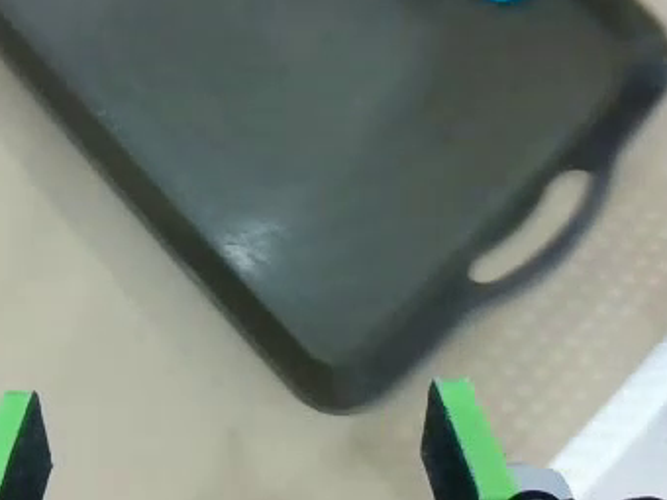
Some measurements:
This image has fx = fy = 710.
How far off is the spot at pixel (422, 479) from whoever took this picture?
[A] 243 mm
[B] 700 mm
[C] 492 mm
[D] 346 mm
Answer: D
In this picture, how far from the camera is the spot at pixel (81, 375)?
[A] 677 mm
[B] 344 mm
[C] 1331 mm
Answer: B
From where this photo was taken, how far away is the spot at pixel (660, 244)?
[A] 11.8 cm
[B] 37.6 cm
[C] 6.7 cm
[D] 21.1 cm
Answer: B
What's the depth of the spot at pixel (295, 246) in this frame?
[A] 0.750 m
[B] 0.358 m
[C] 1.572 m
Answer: B
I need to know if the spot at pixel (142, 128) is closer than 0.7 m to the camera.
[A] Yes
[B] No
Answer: A
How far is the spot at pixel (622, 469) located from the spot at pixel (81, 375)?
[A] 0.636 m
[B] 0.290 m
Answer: B
